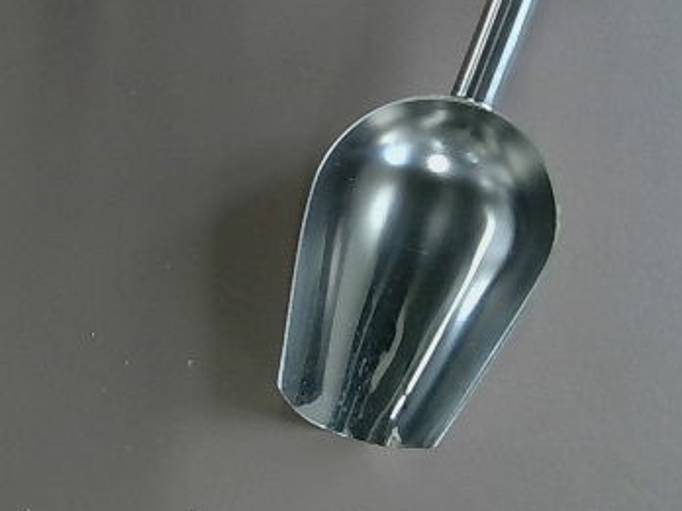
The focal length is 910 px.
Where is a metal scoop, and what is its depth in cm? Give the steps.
Pixel: (428, 230)
Endpoints: (373, 112), (555, 203)
Size in the image = sqrt((555 - 373)^2 + (203 - 112)^2) = 203 px
Actual size: about 7.8 cm
Distance = focal length * actual size / size in the image = 910 * 7.8 / 203 = 35.0 cm
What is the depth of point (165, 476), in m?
0.385
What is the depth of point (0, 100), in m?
0.393
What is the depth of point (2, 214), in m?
0.391
